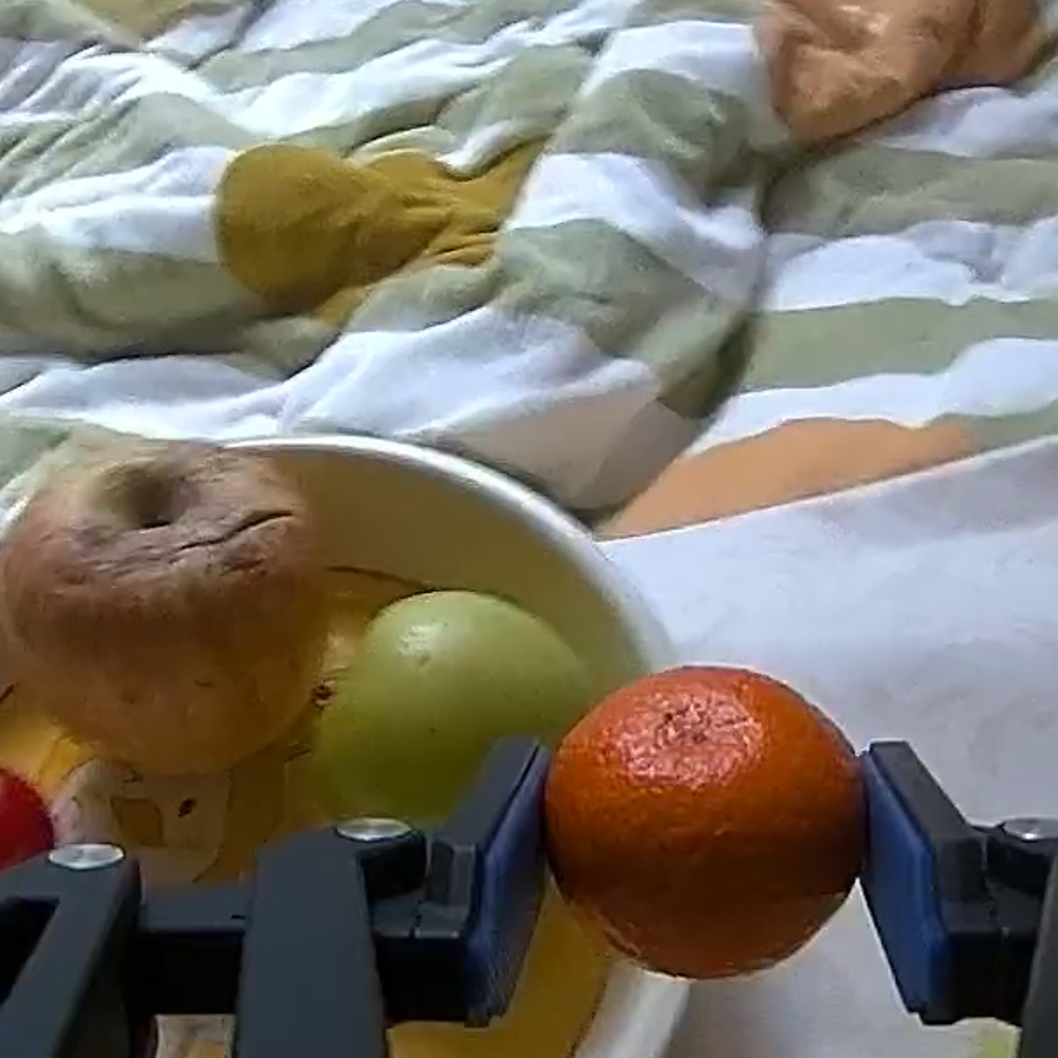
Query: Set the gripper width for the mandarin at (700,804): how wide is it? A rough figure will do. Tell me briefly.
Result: Probably around 3 cm.
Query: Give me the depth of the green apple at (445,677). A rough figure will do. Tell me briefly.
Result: Approximately 23 cm.
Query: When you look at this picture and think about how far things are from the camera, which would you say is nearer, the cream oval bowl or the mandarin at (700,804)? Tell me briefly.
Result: Going with the mandarin.
